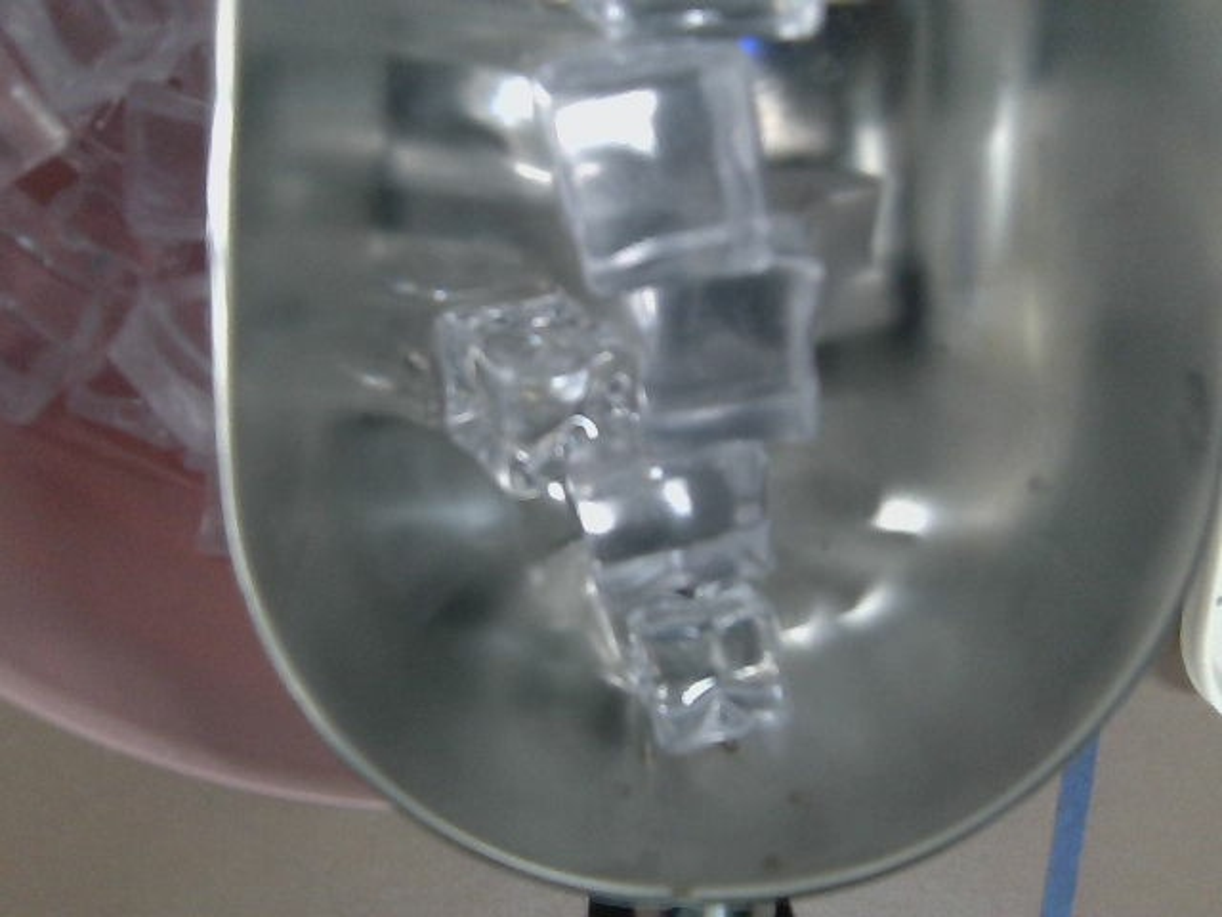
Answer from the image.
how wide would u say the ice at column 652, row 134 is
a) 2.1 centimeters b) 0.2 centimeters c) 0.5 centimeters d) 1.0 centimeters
a)

